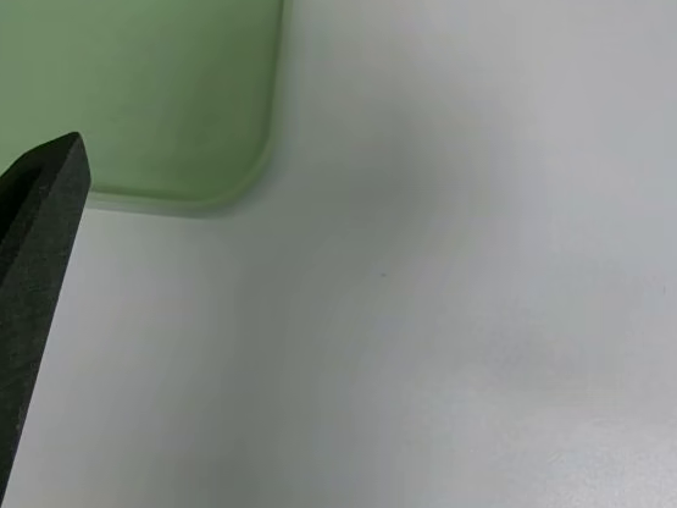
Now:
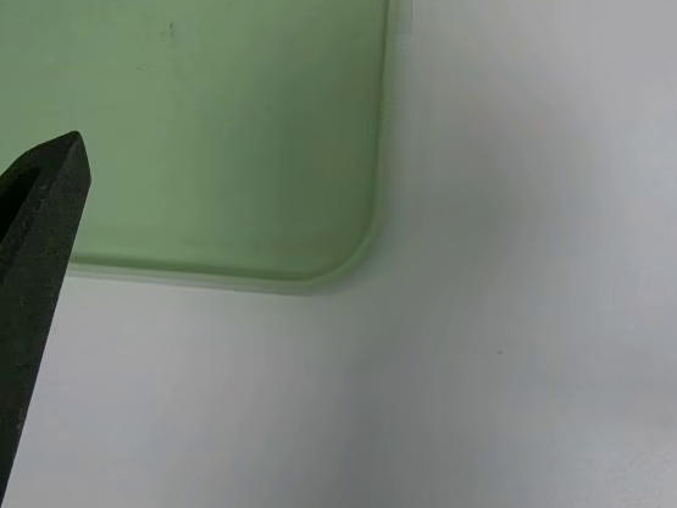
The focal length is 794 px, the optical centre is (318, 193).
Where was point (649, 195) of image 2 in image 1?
[524, 139]
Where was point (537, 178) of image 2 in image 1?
[422, 118]
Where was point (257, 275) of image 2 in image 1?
[145, 201]
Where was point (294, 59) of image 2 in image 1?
out of view
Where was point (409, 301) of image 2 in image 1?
[295, 231]
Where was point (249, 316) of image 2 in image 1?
[135, 242]
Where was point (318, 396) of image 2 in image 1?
[201, 321]
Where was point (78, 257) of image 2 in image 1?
out of view
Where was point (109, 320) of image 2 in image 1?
out of view
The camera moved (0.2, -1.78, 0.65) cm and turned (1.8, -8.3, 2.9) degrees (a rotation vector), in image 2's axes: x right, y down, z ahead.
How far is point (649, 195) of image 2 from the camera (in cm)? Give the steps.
Same point in image 1: (524, 139)
Lens distortion: small
Corrected for the turn = (524, 139) rotated by (-1.8, 8.3, -2.9) degrees = (649, 148)
Parallax in y = 148 - 195 = -47 px
Pixels from centre = 148 - 193 = -45 px
Depth = (focal length * move down - pixels from centre * move ahead) / parallax = (794 * (-1.78) - (-45) * 0.65) / (-47) = (-1413.32 - (-29.25)) / (-47) = -1384.07 / (-47) = 29.4 cm
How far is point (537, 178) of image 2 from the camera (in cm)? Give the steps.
Same point in image 1: (422, 118)
Lens distortion: small
Corrected for the turn = (422, 118) rotated by (-1.8, 8.3, -2.9) degrees = (538, 133)
Parallax in y = 133 - 178 = -45 px
Pixels from centre = 133 - 193 = -60 px
Depth = (focal length * move down - pixels from centre * move ahead) / parallax = (794 * (-1.78) - (-60) * 0.65) / (-45) = (-1413.32 - (-39)) / (-45) = -1374.32 / (-45) = 30.5 cm
